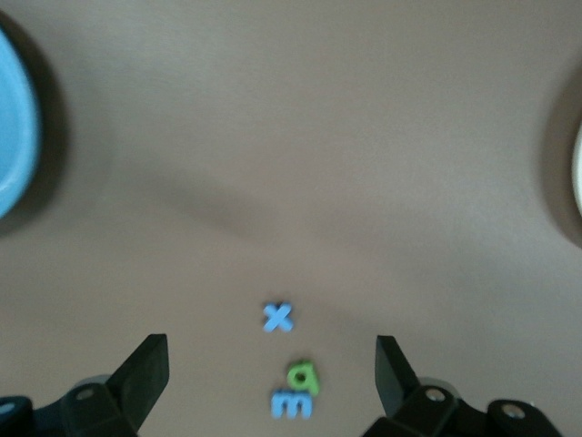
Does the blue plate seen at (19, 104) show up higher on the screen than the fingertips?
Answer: Yes
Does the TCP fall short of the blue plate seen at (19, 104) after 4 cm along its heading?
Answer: Yes
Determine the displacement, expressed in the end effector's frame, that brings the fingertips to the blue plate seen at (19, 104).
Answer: 195 mm to the left, 141 mm up, 110 mm forward
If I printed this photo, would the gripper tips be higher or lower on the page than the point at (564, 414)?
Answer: Higher
